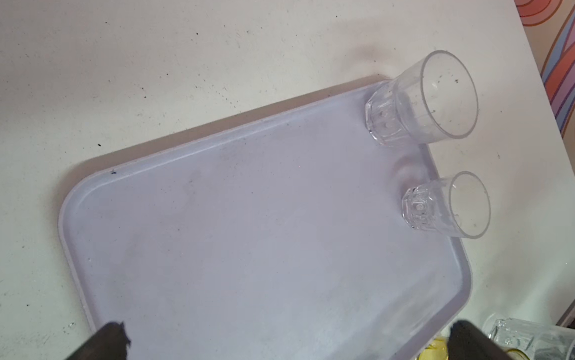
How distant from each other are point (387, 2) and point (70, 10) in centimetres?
36.2

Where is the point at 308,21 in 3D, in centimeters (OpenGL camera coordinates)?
(2.4, 16.6, -36.2)

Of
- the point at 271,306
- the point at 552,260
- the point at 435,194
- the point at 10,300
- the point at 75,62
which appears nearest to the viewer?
the point at 10,300

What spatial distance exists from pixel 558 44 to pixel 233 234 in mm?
696

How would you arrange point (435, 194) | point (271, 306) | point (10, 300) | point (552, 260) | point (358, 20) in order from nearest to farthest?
point (10, 300) < point (271, 306) < point (435, 194) < point (358, 20) < point (552, 260)

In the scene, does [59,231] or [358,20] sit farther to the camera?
[358,20]

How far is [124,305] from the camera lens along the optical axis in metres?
0.252

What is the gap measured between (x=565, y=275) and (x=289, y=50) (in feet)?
1.835

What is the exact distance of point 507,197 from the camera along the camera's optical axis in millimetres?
501

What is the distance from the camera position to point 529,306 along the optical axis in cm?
49.3

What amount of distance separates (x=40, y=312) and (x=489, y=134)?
560 millimetres

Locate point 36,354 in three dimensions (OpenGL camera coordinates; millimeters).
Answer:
(-164, -106, -228)

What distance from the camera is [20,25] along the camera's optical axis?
23.8cm

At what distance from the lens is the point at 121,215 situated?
25.6 centimetres

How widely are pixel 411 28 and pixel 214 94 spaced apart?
30.2cm

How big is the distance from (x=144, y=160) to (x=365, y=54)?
279mm

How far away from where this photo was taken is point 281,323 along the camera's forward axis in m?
0.308

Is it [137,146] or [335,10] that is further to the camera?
[335,10]

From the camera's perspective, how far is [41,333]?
23.0 cm

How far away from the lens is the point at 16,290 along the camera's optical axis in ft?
0.740

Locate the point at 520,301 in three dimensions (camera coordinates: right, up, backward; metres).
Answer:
(0.329, -0.158, -0.484)

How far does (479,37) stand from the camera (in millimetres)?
521
